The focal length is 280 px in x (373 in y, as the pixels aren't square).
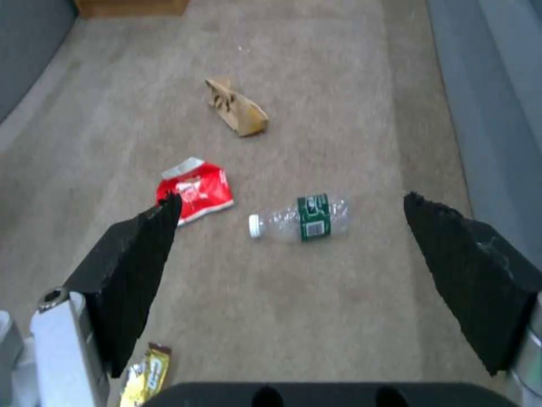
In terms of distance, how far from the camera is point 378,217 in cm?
51.9

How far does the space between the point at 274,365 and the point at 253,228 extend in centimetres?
17.6

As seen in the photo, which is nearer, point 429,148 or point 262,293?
point 262,293

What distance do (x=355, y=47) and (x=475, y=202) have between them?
455 millimetres

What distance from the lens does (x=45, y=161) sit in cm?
68.9

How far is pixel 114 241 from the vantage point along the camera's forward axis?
0.085m

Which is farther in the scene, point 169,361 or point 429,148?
point 429,148

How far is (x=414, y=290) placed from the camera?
45.2cm

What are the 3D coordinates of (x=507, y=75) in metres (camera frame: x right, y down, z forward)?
(0.340, -0.140, 0.393)

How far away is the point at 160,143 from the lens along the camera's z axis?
67.7 centimetres

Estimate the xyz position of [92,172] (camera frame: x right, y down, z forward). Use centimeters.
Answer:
(-43.1, -5.8, 65.6)

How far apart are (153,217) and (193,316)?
0.409 m

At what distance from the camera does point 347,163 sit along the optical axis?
587mm

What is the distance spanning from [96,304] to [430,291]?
0.495 m

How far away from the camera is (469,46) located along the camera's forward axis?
1.677 feet

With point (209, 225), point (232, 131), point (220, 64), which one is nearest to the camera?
point (209, 225)

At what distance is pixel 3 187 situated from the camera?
661mm

